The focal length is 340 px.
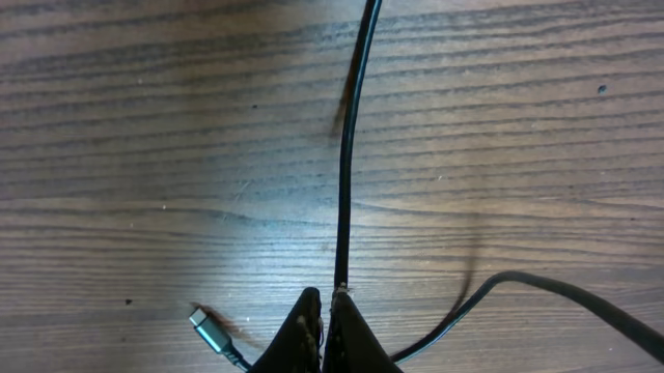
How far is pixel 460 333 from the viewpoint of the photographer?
23.5 centimetres

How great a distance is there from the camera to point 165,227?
16.6 cm

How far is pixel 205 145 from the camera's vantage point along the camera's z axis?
148 mm

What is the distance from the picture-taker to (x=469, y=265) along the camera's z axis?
0.204m

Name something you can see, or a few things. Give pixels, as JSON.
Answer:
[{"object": "cable", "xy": [342, 155]}]

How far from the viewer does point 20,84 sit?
128mm

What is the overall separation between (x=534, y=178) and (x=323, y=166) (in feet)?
0.372

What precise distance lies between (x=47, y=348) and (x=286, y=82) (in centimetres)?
21.0

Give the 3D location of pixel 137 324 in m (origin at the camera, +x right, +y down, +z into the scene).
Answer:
(-0.114, 0.080, 0.195)

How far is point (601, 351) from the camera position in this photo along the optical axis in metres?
0.269

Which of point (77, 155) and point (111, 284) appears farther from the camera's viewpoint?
point (111, 284)

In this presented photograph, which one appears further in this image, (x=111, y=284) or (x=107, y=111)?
(x=111, y=284)

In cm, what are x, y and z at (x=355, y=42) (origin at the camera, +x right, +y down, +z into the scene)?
(0.9, -5.8, 13.5)

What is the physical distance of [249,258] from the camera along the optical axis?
18.1 cm

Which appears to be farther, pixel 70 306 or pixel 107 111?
pixel 70 306

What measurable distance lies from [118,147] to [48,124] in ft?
0.087

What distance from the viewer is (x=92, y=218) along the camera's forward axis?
15.9cm

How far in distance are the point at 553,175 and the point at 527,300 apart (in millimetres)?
98
